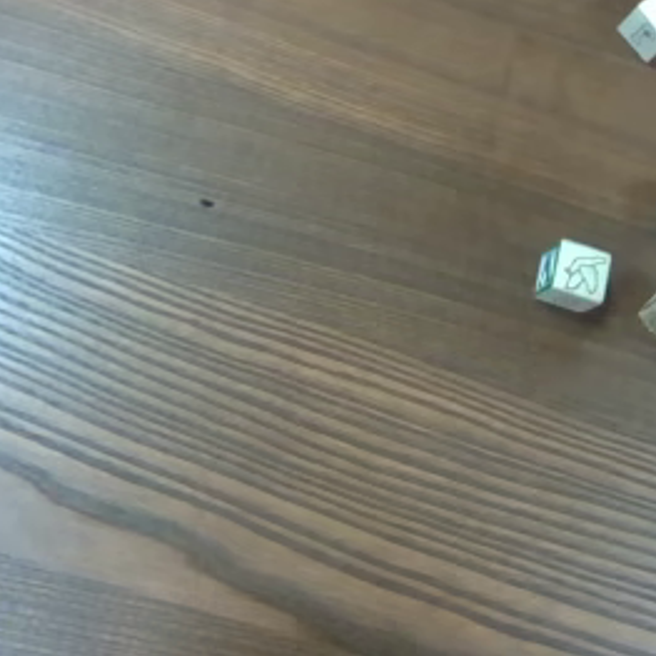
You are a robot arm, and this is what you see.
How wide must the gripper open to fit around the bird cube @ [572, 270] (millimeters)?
About 37 mm, judging by the image.
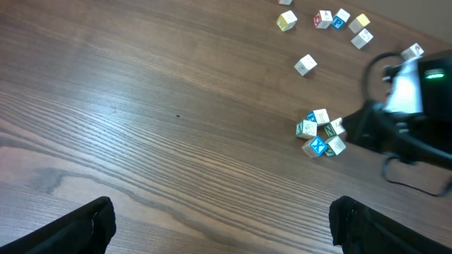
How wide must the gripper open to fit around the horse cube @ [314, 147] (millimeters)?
About 40 mm, judging by the image.
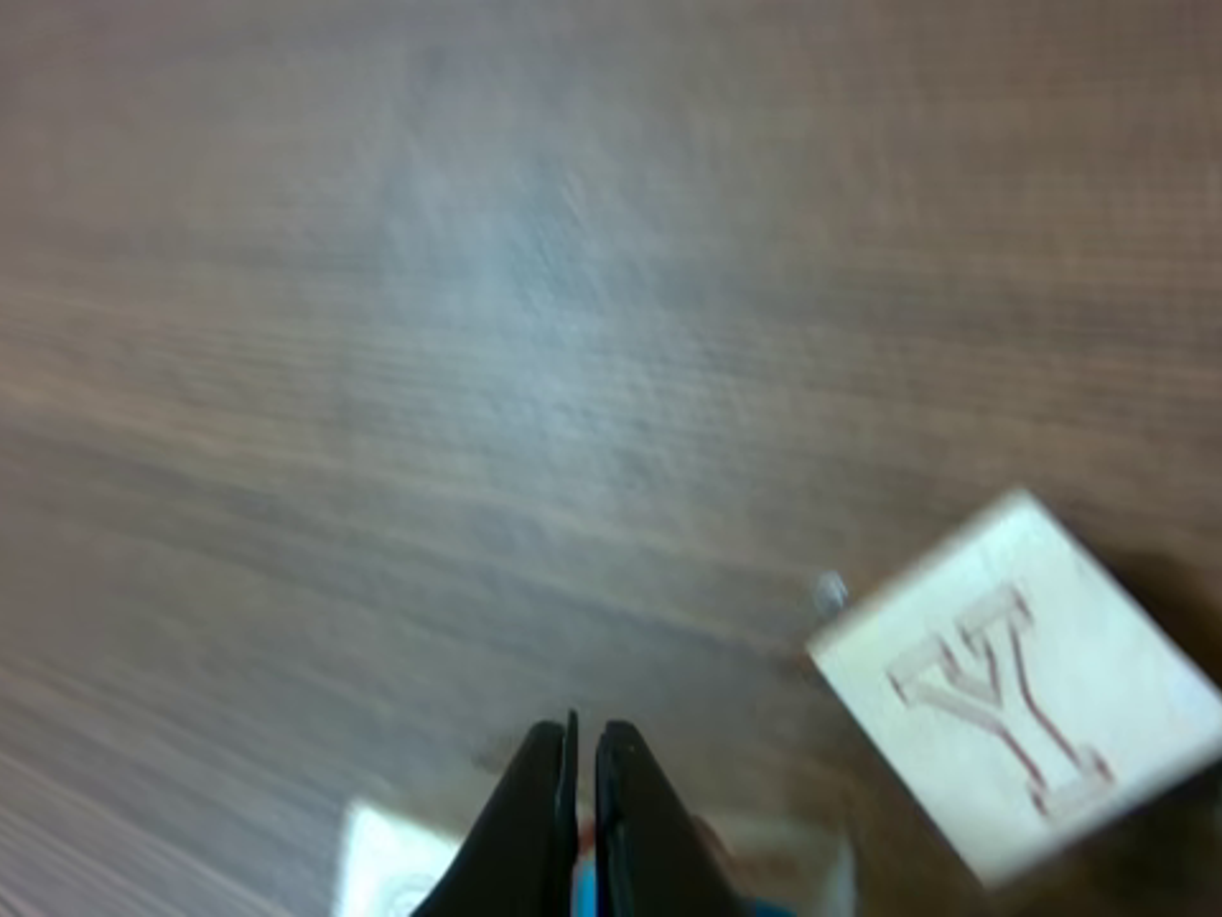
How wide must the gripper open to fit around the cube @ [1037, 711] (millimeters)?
About 30 mm, judging by the image.
